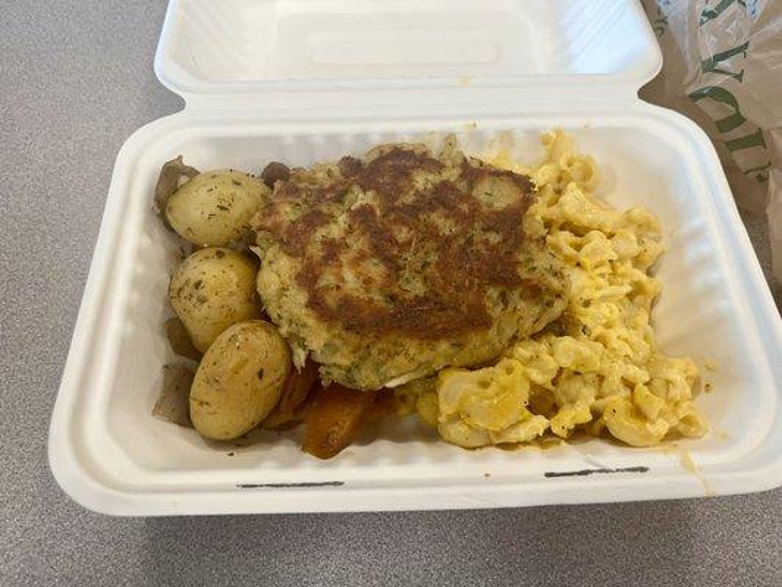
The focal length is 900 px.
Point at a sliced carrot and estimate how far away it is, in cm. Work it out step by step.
Position in the image: (341, 418)
Edges: (302, 445), (386, 392)
Apparent size = √((386 − 302)² + (445 − 392)²) = 99 px
True size ≈ 3.2 cm
Depth = focal length × true size / apparent size = 900 × 3.2 / 99 = 29.1 cm
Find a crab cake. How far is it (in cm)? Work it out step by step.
Position in the image: (404, 264)
Edges: (263, 264), (559, 264)
Apparent size = 559 − 263 = 296 px
True size ≈ 9.7 cm
Depth = focal length × true size / apparent size = 900 × 9.7 / 296 = 29.5 cm
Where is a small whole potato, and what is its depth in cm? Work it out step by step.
Position in the image: (239, 380)
Edges: (206, 436), (272, 325)
Apparent size = √((272 − 206)² + (436 − 325)²) = 129 px
True size ≈ 4.0 cm
Depth = focal length × true size / apparent size = 900 × 4.0 / 129 = 27.9 cm
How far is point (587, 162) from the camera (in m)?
0.343
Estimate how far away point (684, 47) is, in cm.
40.1
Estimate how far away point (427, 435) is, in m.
0.306
